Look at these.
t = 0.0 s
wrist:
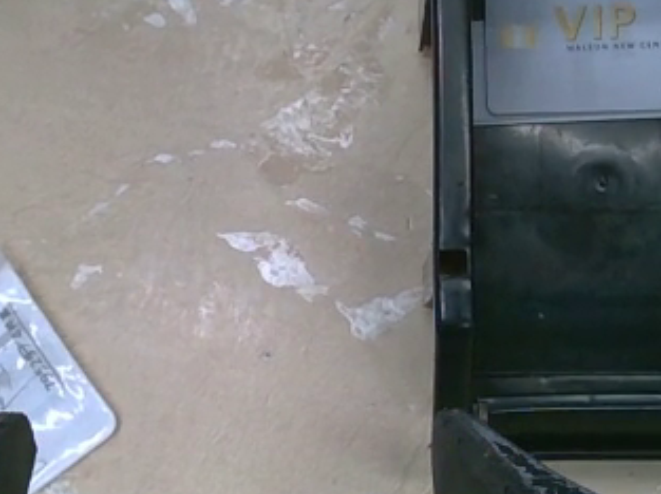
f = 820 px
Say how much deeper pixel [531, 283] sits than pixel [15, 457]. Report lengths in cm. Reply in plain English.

by 15.1 centimeters

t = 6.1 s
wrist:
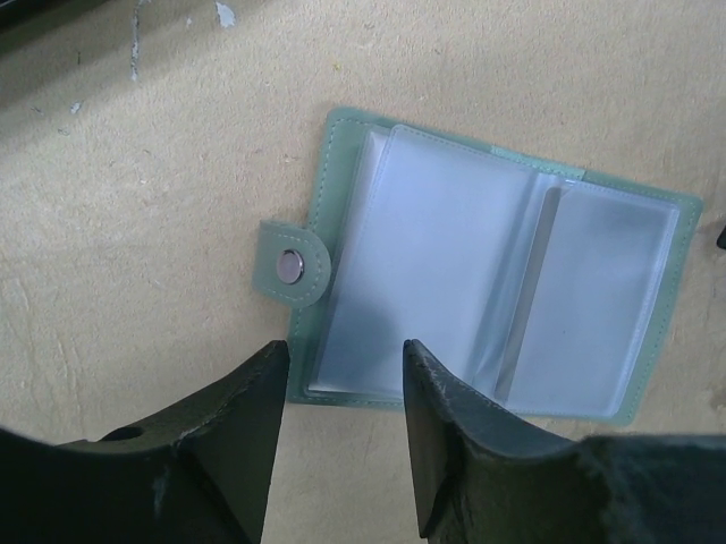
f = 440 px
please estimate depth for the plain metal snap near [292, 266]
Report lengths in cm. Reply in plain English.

Depth: 13.1 centimeters.

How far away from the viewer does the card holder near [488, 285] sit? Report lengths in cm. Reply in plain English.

Roughly 16.4 centimeters.

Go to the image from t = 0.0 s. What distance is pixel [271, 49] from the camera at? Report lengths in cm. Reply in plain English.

Looks like 30.3 centimeters.

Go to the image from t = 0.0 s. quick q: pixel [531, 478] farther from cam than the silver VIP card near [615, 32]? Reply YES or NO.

NO

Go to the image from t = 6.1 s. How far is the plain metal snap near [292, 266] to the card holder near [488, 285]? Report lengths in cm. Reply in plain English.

7.5 centimeters

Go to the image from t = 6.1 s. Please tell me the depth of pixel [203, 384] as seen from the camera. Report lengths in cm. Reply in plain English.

Roughly 15.9 centimeters from the viewpoint.

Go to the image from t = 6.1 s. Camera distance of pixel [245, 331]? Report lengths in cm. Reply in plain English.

Somewhere near 15.8 centimeters.

